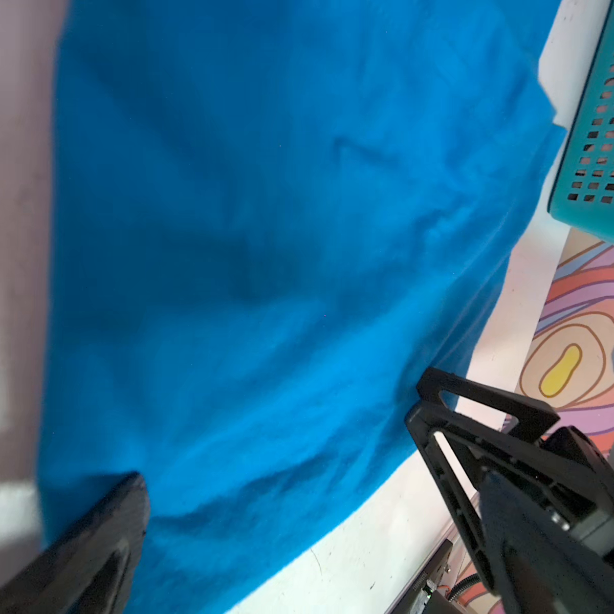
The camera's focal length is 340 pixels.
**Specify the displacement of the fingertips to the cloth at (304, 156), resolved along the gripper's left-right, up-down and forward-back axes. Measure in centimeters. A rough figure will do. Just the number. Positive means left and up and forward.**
(0, 8, 4)

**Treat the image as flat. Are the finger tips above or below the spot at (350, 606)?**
above

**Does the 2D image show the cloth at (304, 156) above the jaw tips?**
yes

